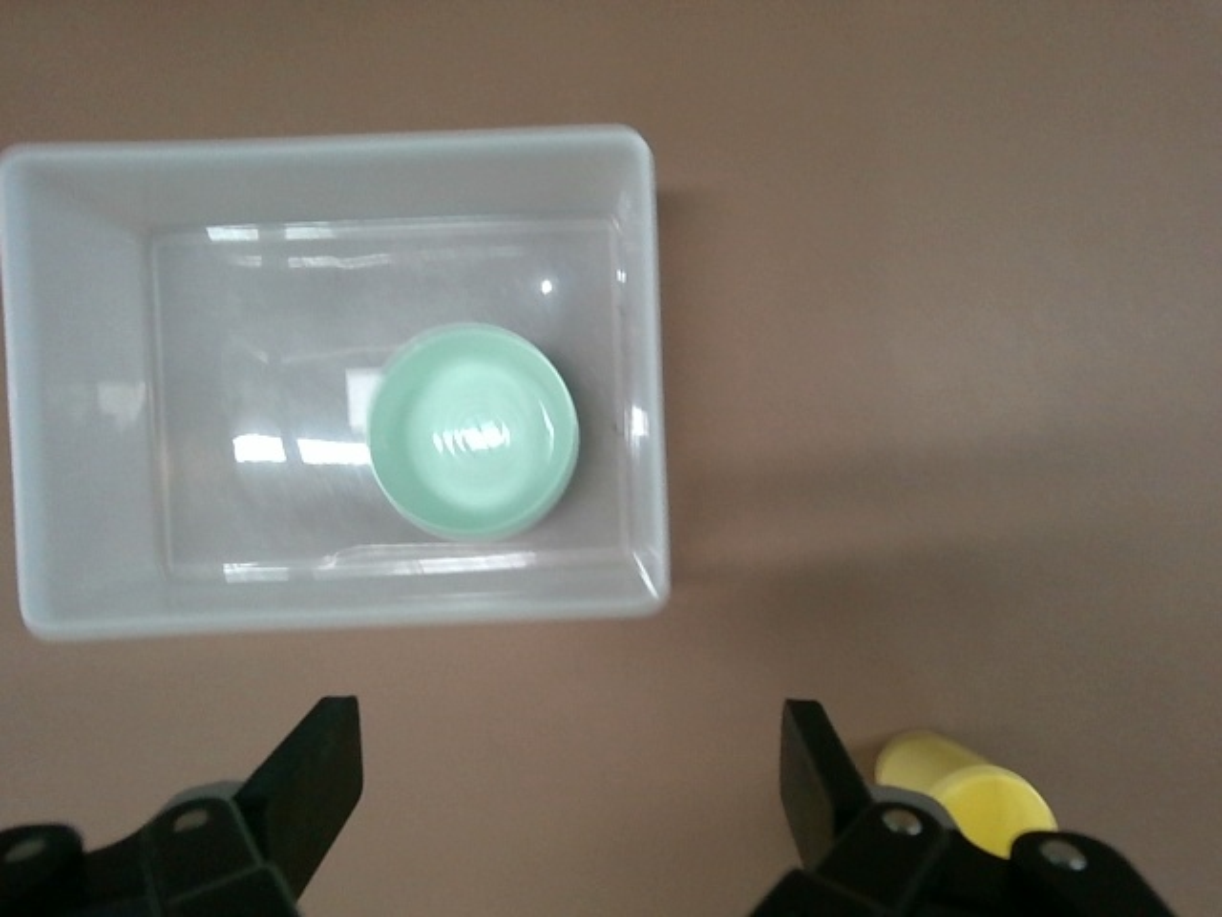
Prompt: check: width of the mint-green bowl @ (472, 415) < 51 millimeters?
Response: nope

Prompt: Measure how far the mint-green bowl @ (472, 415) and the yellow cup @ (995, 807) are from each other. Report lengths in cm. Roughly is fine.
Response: They're about 37 centimeters apart.

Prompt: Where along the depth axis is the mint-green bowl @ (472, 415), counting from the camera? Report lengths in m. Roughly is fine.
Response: Somewhere near 0.46 meters.

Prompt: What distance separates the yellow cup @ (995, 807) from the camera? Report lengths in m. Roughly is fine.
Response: Roughly 0.40 meters.

